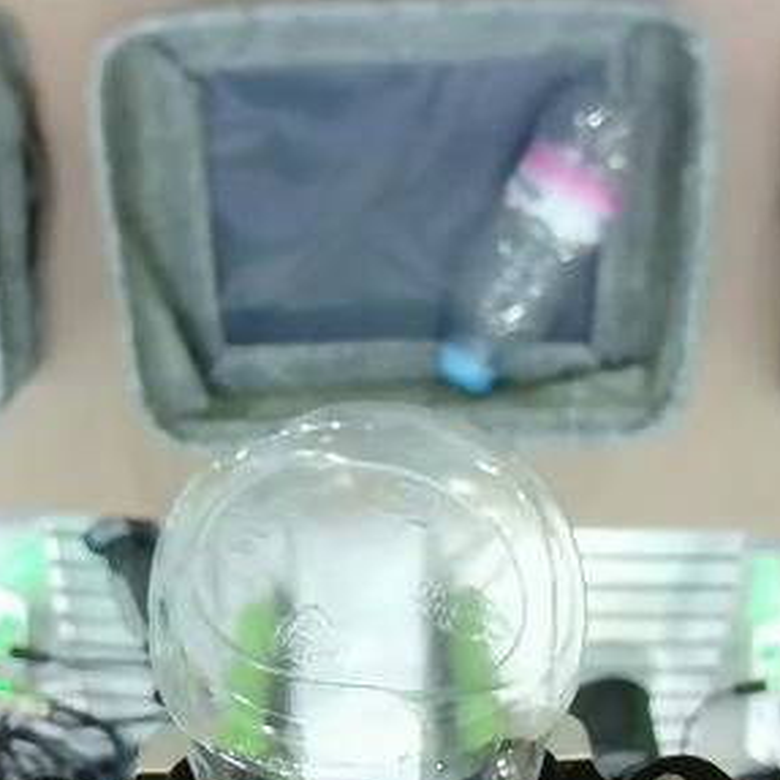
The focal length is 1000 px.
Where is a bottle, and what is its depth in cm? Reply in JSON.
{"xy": [569, 180], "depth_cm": 45.7}
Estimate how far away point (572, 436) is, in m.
0.499
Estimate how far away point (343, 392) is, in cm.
56.1
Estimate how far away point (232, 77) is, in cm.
50.2
